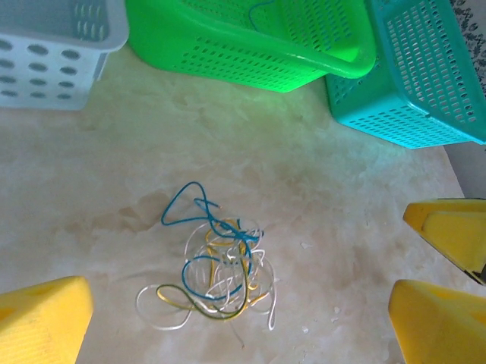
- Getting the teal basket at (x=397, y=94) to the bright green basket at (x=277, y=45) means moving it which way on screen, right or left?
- Left
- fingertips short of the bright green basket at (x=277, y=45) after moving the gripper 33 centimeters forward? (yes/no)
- No
